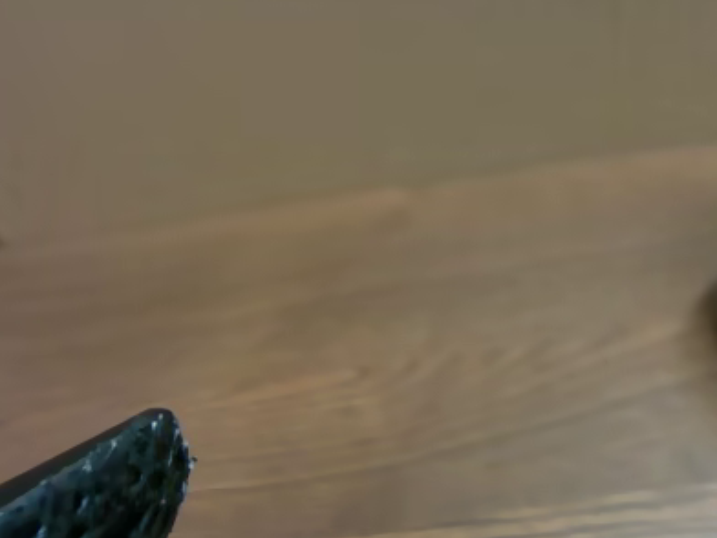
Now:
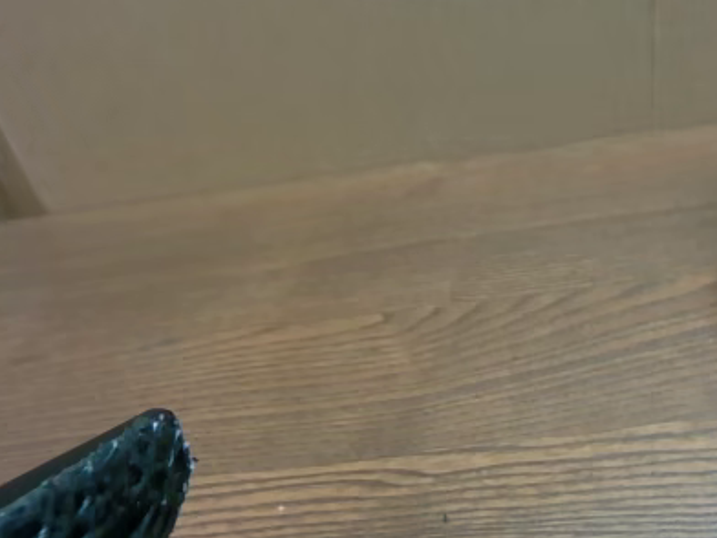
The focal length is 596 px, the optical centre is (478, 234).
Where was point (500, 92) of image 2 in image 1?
[467, 118]
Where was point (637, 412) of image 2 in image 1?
[607, 480]
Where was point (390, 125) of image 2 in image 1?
[356, 152]
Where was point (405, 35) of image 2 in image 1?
[369, 64]
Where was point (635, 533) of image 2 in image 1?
out of view
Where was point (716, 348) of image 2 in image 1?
[681, 407]
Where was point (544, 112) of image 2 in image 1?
[511, 136]
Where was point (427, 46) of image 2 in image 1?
[391, 74]
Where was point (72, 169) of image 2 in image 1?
[25, 201]
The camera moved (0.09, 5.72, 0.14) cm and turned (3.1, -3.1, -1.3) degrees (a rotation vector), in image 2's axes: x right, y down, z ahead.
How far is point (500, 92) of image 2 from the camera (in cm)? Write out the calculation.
Match in image 1: (467, 118)
Lens distortion: small
Corrected for the turn = (467, 118) rotated by (-3.1, 3.1, 1.3) degrees = (501, 151)
Shift in y = 151 - 92 = 59 px
Pixels from centre = 151 - 234 = -83 px
Depth = (focal length * move down - pixels from centre * move ahead) / shift = (596 * 5.72 - (-83) * 0.14) / 59 = (3409.12 - (-11.62)) / 59 = 3420.74 / 59 = 58.0 cm
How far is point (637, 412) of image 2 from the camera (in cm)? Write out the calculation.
Match in image 1: (607, 480)
Lens distortion: small
Corrected for the turn = (607, 480) rotated by (-3.1, 3.1, 1.3) degrees = (639, 526)
Shift in y = 526 - 412 = 114 px
Pixels from centre = 526 - 234 = 292 px
Depth = (focal length * move down - pixels from centre * move ahead) / shift = (596 * 5.72 - 292 * 0.14) / 114 = (3409.12 - 40.88) / 114 = 3368.24 / 114 = 29.5 cm
